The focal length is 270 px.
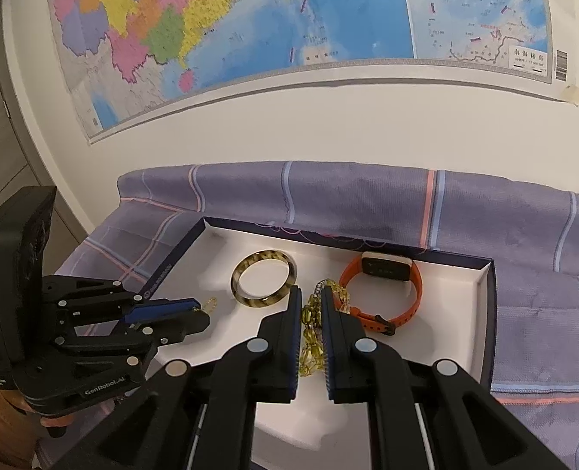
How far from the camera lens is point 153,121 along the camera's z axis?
0.38m

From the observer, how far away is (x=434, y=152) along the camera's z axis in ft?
0.74

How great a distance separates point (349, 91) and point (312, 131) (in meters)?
0.07

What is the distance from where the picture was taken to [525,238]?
7.66 inches

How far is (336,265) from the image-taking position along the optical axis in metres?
0.23

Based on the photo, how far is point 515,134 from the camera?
0.540 feet

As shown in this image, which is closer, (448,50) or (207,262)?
(448,50)

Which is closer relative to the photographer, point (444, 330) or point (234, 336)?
point (444, 330)

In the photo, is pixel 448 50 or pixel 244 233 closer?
pixel 448 50

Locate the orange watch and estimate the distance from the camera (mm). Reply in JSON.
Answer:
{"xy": [386, 289], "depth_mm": 202}

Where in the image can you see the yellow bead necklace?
(312, 337)

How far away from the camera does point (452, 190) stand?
219 millimetres

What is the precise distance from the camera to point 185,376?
65 millimetres

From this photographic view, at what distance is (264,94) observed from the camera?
0.877 ft

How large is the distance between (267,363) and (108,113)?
0.60 m

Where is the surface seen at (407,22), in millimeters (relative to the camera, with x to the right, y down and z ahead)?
(95, -177, 150)

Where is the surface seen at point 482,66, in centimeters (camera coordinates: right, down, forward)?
(16.0, -14.3, 14.3)

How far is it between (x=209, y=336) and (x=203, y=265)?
9.1 centimetres

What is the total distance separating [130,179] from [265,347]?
0.58 meters
